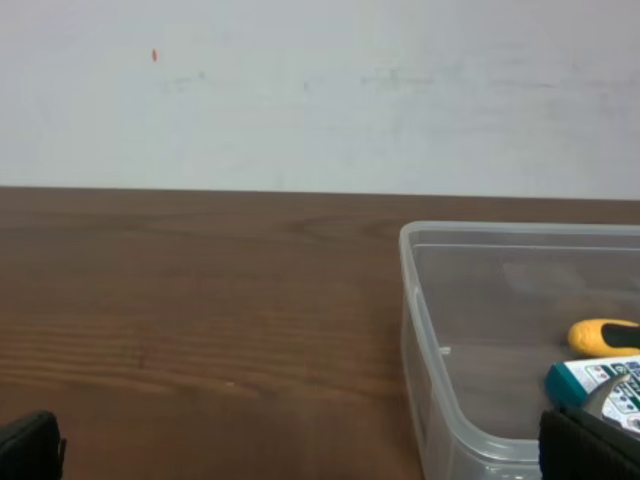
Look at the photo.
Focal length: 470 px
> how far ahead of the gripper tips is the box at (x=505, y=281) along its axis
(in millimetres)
About 238 mm.
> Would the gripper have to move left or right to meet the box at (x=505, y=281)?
Right.
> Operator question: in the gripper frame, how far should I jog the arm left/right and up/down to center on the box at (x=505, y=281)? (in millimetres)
146 mm to the right / 94 mm down.
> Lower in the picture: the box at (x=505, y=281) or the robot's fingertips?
The robot's fingertips.
